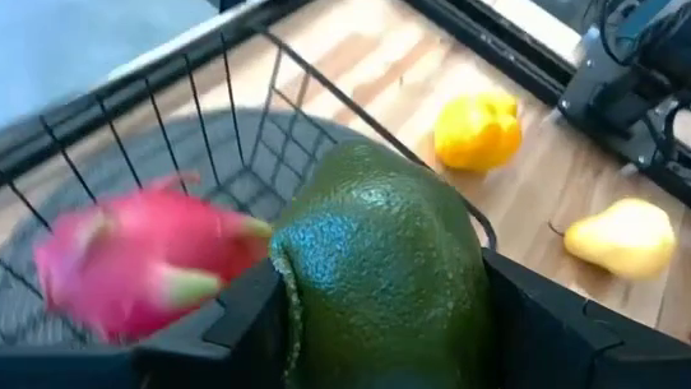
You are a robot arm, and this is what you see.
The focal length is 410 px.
The estimated depth of the dark green avocado at pixel (384, 279) from the camera is 8.2 cm.
The distance from the camera to pixel (436, 77) is 48.6 cm.
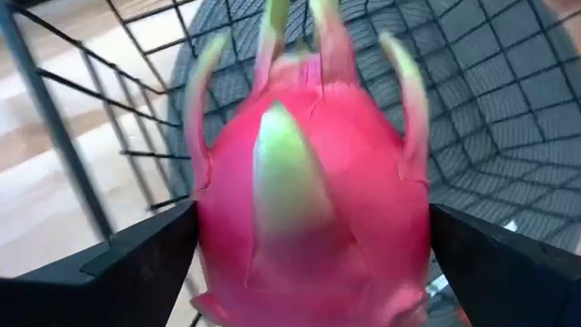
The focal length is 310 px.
The estimated depth of the pink dragon fruit at pixel (308, 171) from the camera is 7.5 cm.
The distance from the camera to pixel (427, 254) is 9.4 cm.
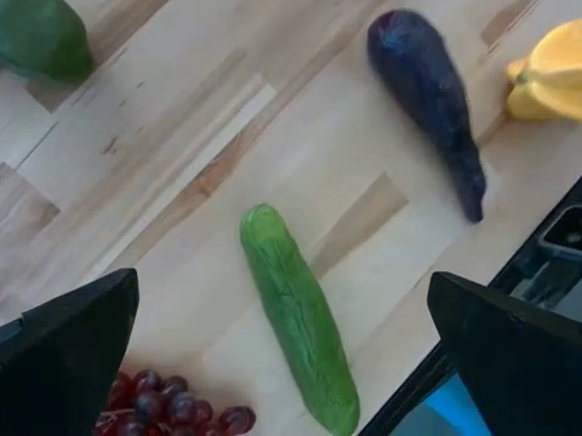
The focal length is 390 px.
The estimated depth of the green cucumber at pixel (298, 317) from the camera is 25.2 cm.
The distance from the camera to pixel (131, 351) is 25.6 cm.
